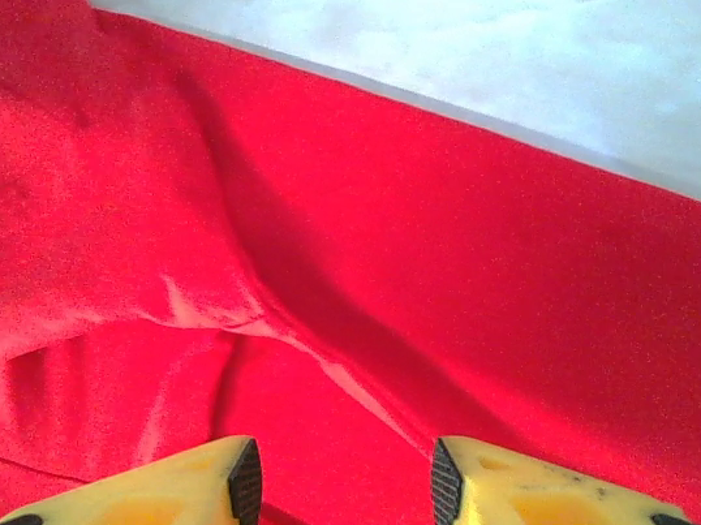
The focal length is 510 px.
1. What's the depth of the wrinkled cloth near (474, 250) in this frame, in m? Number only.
0.152
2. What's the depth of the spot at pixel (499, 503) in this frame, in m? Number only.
0.066
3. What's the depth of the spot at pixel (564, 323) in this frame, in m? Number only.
0.141
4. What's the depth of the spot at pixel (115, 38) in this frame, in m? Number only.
0.197
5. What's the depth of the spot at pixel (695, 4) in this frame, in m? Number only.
0.140
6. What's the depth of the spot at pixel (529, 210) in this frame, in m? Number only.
0.148
